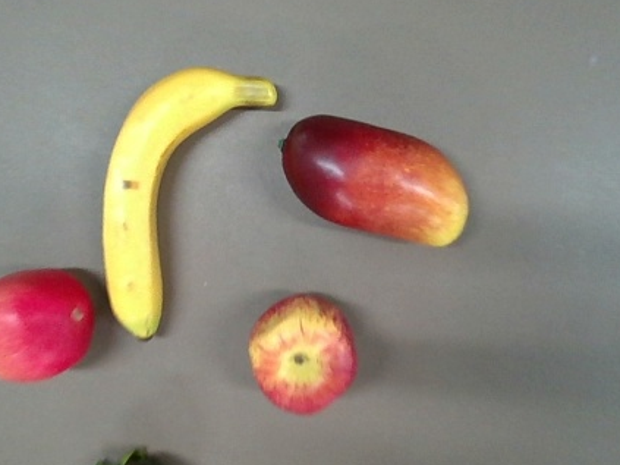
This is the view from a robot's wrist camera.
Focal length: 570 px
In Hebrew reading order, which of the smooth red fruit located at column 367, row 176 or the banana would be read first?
the smooth red fruit
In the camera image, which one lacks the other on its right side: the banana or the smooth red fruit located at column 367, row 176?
the smooth red fruit
